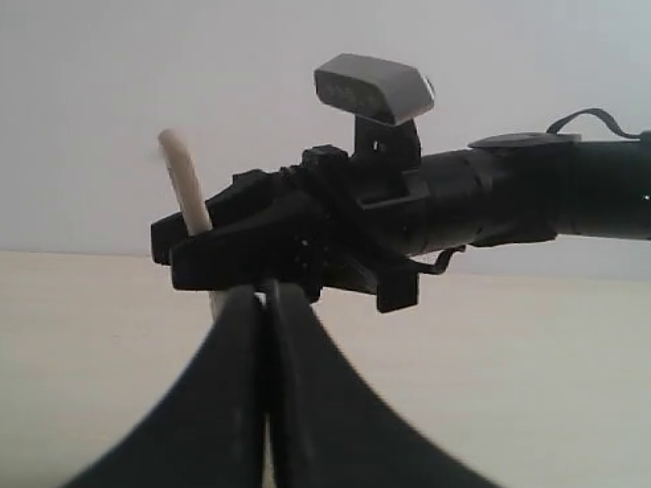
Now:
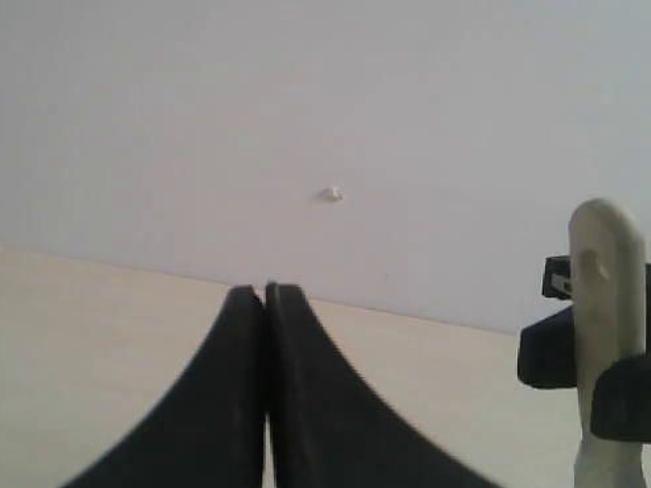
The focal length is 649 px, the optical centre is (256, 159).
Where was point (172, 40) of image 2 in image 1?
out of view
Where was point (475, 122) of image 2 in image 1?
[303, 70]
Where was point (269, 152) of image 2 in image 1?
[101, 113]
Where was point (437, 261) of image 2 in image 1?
hidden
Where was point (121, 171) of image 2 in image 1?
out of view
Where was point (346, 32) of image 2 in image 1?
out of view
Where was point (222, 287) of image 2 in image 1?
[65, 257]
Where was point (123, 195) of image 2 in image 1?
out of view
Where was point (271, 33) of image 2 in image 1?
out of view
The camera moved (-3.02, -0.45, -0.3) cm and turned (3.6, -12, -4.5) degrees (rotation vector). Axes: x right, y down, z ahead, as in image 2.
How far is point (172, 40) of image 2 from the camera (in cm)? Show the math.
In image 1: out of view, so can't triangulate
Depth by eye ≈ 72.8 cm
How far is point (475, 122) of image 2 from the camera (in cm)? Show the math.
In image 1: (303, 70)
Lens distortion: small
Corrected for the turn = (303, 70) rotated by (-3.6, 12, 4.5) degrees = (449, 118)
Shift in x = 449 − 475 = -26 px
Pixels from centre = 449 − 256 = 193 px
Depth = (focal length × move right − pixels from centre × move ahead) ÷ shift = (649 × (-3.02) − 193 × (-0.3)) ÷ (-26) = (-1959.98 − (-57.9)) ÷ (-26) = -1902.08 ÷ (-26) = 73.2 cm
